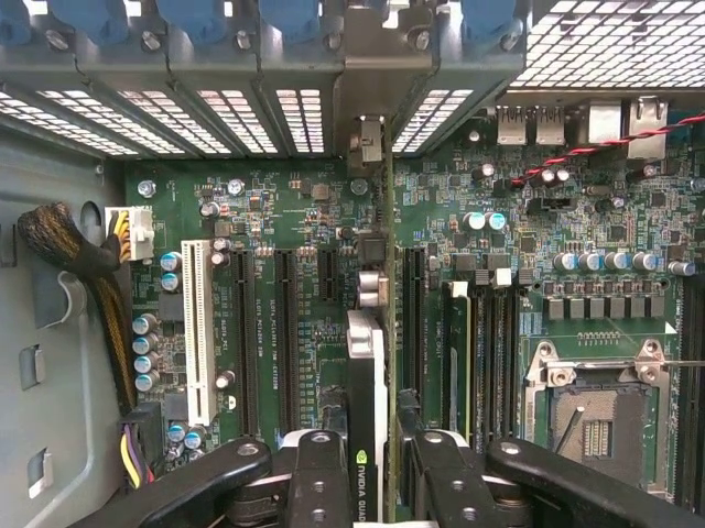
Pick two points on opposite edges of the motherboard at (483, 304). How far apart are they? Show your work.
Actual span: about 27.6 cm
Edge pixels: (132, 284), (681, 316)
Apparent span = sqrt((681 - 132)^2 + (316 - 284)^2) = 550 px
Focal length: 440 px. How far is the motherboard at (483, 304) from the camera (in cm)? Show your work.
Depth = focal length * actual span / apparent span = 440 * 27.6 / 550 = 22.1 cm
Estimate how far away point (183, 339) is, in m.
0.21
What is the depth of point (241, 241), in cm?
20.8
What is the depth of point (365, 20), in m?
0.10
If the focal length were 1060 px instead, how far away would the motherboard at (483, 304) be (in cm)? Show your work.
Depth = focal length * actual span / apparent span = 1060 * 27.6 / 550 = 53.2 cm
